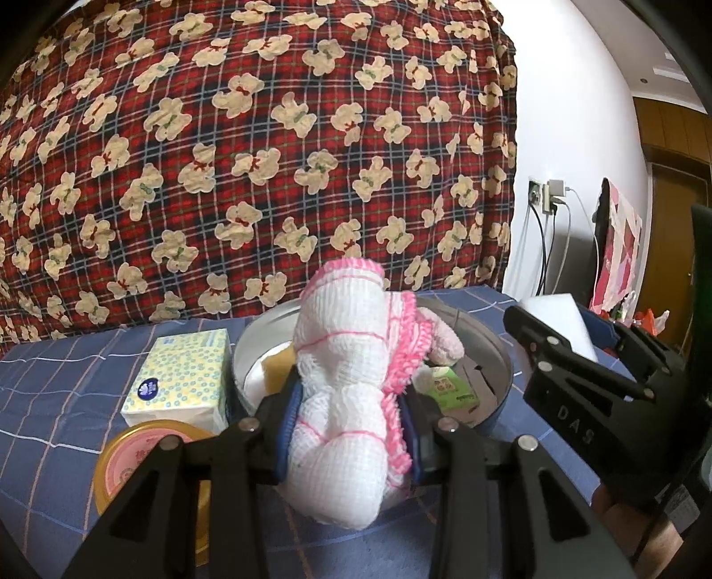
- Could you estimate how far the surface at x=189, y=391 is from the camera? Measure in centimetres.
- 18.4 cm
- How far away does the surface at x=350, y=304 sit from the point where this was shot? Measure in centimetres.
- 9.8 cm
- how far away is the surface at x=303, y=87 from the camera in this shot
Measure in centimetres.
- 32.4 cm
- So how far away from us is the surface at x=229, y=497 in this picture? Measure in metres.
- 0.047 m
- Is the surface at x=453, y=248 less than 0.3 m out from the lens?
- no
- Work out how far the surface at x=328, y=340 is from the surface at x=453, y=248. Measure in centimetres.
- 52.8 cm
